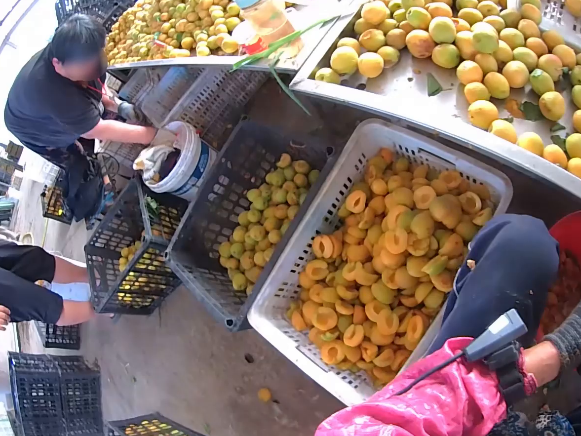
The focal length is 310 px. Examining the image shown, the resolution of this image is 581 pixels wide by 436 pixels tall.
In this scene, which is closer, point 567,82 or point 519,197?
point 567,82

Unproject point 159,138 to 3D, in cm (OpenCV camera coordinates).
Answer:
(-47.9, -29.6, 101.6)

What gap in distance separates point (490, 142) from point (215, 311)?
2.125ft

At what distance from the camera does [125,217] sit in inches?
51.58

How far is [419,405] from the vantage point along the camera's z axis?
0.764 feet

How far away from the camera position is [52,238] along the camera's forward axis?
2557 millimetres

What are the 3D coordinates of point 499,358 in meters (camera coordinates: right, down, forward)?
(0.195, 0.130, 0.213)

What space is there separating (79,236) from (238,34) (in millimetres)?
2251

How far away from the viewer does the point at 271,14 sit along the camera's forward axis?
53.4 centimetres

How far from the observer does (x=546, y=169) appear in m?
0.282

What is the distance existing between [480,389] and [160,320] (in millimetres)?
1244

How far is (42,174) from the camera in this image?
180.0 centimetres

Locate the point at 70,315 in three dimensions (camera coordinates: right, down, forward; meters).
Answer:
(-1.035, 0.421, 1.087)

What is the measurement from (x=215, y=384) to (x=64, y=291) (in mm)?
1241

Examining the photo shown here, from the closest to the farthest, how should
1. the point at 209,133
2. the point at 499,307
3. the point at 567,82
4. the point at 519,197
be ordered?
the point at 499,307, the point at 567,82, the point at 519,197, the point at 209,133

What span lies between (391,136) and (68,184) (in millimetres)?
1227

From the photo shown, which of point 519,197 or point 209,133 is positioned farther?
point 209,133

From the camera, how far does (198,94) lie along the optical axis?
1096mm

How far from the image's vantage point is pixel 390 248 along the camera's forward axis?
53.7 cm

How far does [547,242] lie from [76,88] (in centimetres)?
133.2

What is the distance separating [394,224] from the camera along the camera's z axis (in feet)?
1.900

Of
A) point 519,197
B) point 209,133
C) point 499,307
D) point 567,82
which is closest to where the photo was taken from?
point 499,307

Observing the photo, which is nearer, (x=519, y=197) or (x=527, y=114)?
(x=527, y=114)
